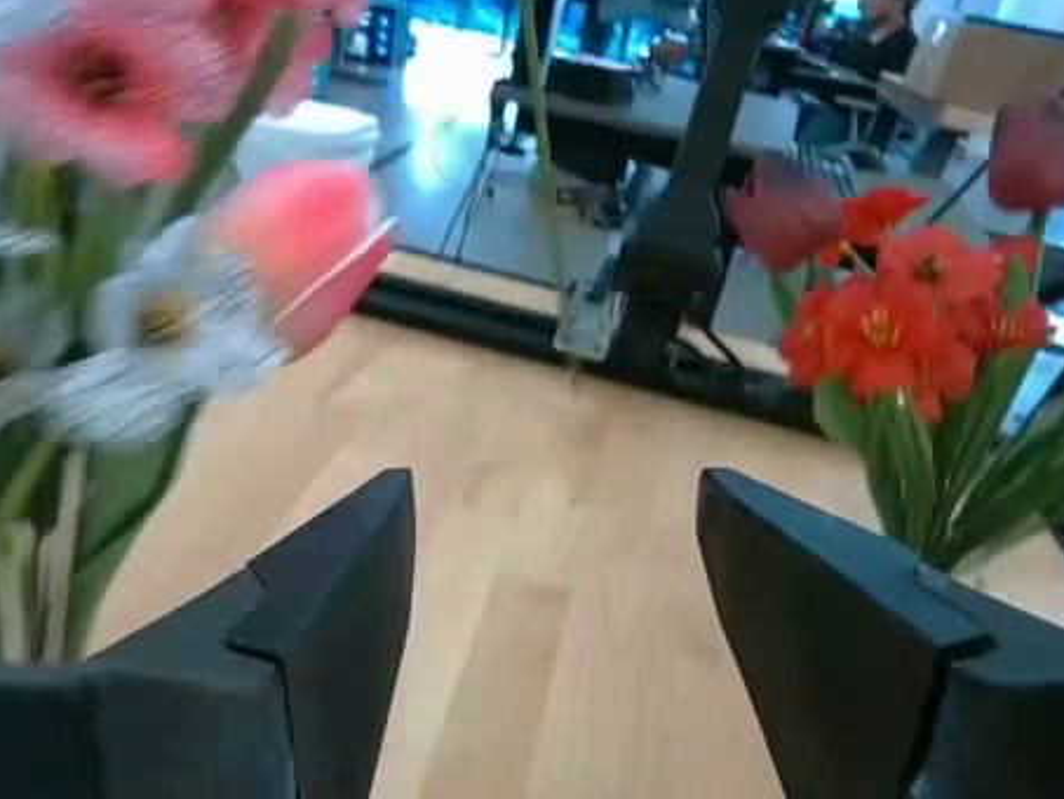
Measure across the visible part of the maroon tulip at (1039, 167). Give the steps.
Real size ≈ 4.3 cm
Edges: (1039, 102), (1039, 212)
Apparent size = 212 − 102 = 110 px
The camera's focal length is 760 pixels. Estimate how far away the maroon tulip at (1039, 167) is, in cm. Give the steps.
Depth = focal length × real size / apparent size = 760 × 4.3 / 110 = 29.7 cm
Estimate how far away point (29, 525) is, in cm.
15.1
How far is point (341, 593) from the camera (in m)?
0.071
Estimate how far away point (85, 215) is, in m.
0.130
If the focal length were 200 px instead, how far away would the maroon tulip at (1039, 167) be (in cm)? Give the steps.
Depth = focal length × real size / apparent size = 200 × 4.3 / 110 = 7.8 cm
